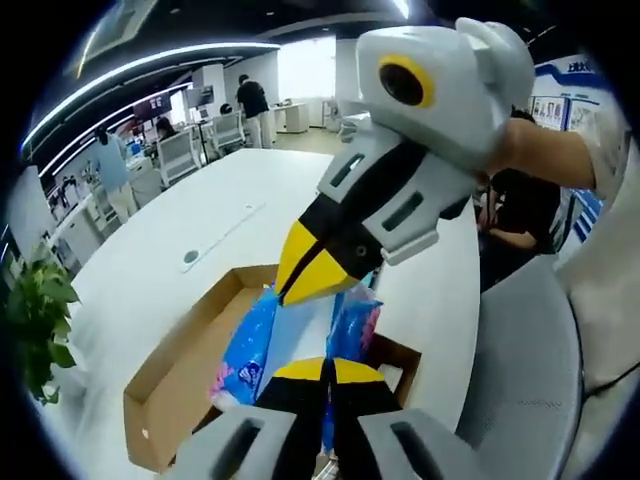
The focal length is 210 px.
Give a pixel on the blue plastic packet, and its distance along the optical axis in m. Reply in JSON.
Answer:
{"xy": [254, 341], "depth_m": 0.120}

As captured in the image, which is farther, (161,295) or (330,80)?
(330,80)

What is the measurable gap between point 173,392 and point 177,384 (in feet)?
0.05

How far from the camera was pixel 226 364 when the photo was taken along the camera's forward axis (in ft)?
0.37

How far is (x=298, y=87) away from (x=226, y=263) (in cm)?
493.0

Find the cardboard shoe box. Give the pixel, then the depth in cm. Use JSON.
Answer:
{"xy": [180, 385], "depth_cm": 19.8}

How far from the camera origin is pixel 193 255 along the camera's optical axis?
420 millimetres

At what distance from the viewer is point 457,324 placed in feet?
0.99

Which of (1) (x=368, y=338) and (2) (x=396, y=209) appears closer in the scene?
(2) (x=396, y=209)

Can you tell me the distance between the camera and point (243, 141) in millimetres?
2657

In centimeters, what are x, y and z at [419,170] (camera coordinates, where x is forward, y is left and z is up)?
(9.6, -4.7, 4.7)

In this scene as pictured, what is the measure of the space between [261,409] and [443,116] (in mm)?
131

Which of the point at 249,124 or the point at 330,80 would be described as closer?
the point at 249,124

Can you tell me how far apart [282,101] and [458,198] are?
16.136 ft

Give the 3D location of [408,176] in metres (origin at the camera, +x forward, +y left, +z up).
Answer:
(0.099, -0.041, 0.044)

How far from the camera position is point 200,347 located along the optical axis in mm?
254

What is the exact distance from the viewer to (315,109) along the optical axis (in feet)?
12.33

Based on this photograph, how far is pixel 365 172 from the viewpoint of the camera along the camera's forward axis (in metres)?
0.11

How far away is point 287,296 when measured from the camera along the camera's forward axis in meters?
0.12
